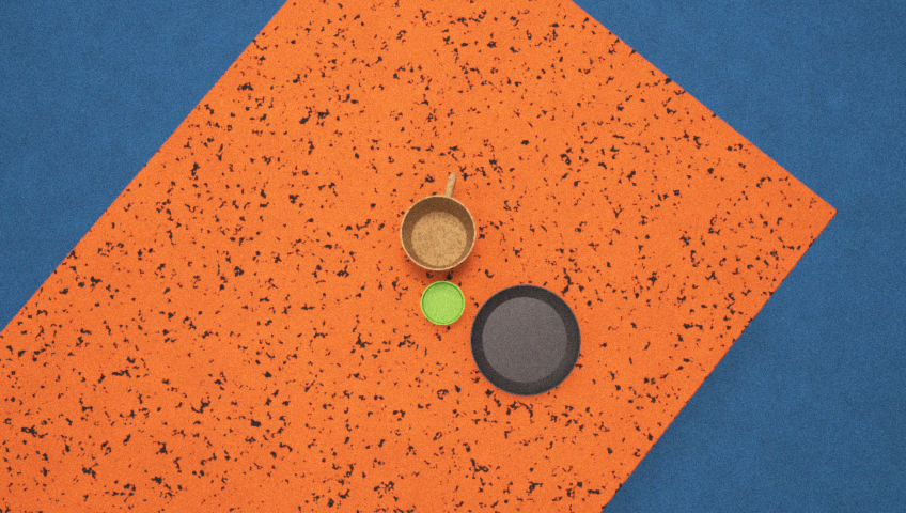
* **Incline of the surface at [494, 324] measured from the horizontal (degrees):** 0
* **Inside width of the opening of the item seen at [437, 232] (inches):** 3.6
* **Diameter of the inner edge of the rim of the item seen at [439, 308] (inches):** 2.1
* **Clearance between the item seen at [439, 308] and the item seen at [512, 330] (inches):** 0.7
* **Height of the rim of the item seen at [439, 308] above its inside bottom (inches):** 0.7
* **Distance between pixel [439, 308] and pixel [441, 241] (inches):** 3.6
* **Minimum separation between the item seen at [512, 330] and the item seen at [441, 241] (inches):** 2.4
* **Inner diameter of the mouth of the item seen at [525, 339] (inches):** 5.6
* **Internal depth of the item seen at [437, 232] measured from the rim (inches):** 2.9
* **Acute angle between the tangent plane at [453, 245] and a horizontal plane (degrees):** 0
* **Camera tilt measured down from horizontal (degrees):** 86
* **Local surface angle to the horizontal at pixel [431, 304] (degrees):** 0
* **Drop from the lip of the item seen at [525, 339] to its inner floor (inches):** 0.5
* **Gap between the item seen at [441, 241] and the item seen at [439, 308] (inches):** 0.6
